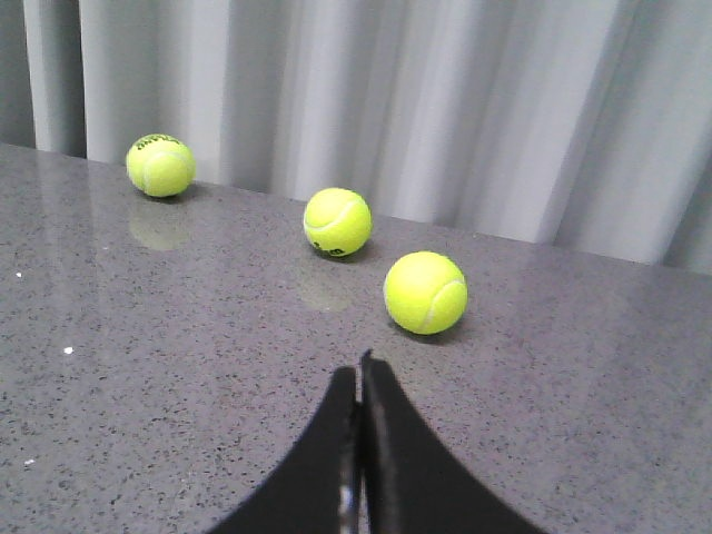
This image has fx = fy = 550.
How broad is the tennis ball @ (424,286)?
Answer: about 6.4 centimeters
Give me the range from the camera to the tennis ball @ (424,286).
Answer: about 41.6 centimeters
